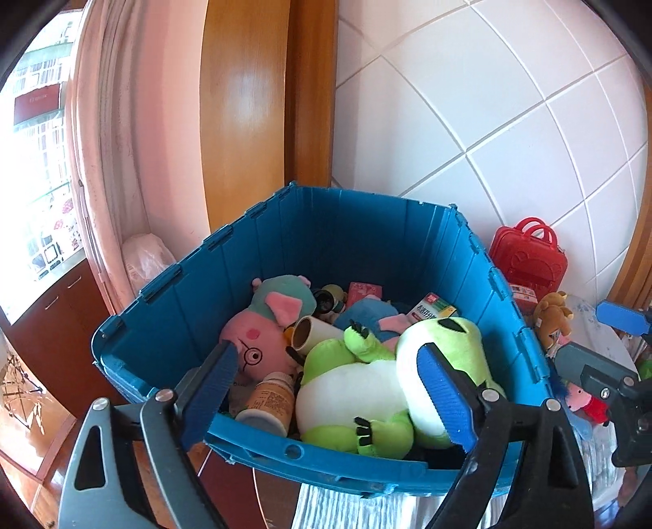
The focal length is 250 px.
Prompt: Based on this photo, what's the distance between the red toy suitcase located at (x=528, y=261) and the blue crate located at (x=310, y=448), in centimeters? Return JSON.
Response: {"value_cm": 81.5}

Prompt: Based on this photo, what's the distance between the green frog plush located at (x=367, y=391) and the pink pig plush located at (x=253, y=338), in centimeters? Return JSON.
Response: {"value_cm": 17.2}

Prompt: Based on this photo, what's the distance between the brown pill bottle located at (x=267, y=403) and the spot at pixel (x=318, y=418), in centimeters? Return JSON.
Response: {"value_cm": 5.2}

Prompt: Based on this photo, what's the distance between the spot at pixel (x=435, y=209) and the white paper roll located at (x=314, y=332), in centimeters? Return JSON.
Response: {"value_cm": 44.0}

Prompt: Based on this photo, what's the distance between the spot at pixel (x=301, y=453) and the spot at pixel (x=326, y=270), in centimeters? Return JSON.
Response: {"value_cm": 58.6}

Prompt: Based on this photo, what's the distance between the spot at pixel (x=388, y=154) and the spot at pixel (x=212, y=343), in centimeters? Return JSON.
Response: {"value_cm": 72.0}

